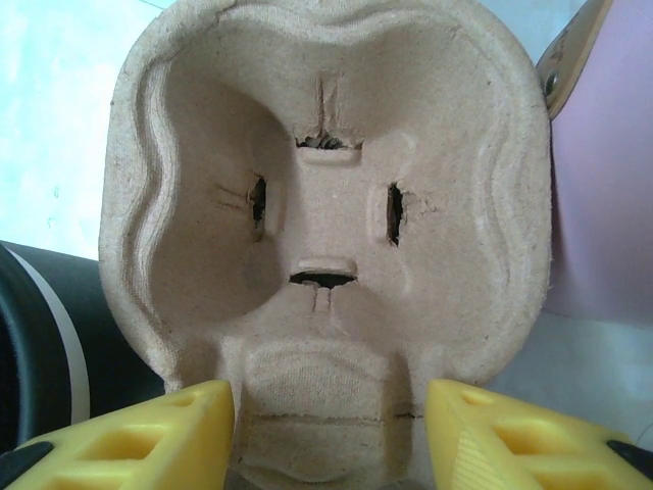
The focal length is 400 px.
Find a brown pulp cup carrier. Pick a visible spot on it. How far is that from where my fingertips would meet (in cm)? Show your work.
Where the fingertips would meet: at (329, 401), depth ≈ 9.3 cm
Brown pulp cup carrier: at (324, 234), depth ≈ 13.1 cm
Ahead = object depth - fingertip depth = 13.1 - 9.3 = 3.8 cm
Right of the fingertips ≈ -0.1 cm
Down from the fingertips ≈ -4.0 cm
Total distance = √(ahead² + right² + down²) = √(3.8² + (-0.1)² + (-4.0)²) = 5.5 cm
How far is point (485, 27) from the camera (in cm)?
9.2
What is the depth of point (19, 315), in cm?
7.5
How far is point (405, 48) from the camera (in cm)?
10.1
